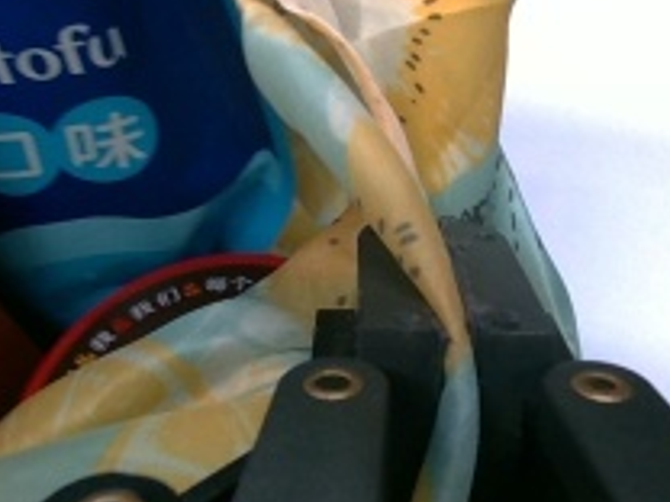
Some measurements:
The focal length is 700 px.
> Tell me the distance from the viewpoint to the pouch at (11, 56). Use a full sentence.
The camera is separated from the pouch at (11, 56) by 10 centimeters.
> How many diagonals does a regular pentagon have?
A regular pentagon has five diagonals.
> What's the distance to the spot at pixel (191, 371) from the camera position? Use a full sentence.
The spot at pixel (191, 371) lies at roughly 9 centimeters from the camera.
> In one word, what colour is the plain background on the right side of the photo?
White
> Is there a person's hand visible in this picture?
No, there is no hand in view.
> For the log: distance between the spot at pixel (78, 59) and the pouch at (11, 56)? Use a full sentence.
The pouch at (11, 56) lies at a distance from the spot at pixel (78, 59) of about 1 centimeter.
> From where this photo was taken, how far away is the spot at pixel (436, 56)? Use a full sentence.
The spot at pixel (436, 56) has a depth from the camera of 9 centimeters.
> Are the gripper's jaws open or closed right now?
The jaws are closed on a fold of patterned fabric.
